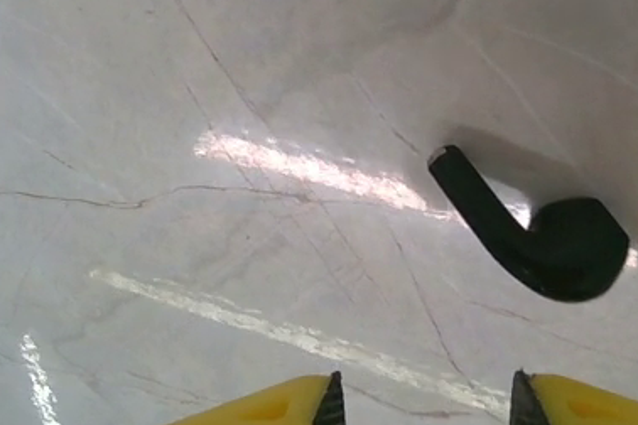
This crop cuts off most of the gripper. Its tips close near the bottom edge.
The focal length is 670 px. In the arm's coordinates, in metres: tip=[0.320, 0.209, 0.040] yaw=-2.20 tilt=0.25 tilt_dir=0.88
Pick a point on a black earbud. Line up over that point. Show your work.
Black earbud: at (571, 250)
Where the gripper would land: (464, 288)
Error right in the image ~ 0.017 m
Error up in the image ~ 0.015 m
Image right, in the arm's axes = (cos(yaw), sin(yaw)) = (cos(-2.20), sin(-2.20)) = (-0.589, -0.808)
Image up, in the arm's axes = (-sin(yaw), cos(yaw)) = (0.808, -0.589)
Move = error right * image right + error up * image up = 0.017 * (-0.589, -0.808) + 0.015 * (0.808, -0.589) = (0.002, -0.023) m
New position = tip + move = (0.320, 0.209) + (0.002, -0.023) = (0.322, 0.186) m
Length of the move = sqrt(0.002**2 + (-0.023)**2) = 0.023 m
Lined up already (within 0.02 m)? 0.023 >= 0.02, so no
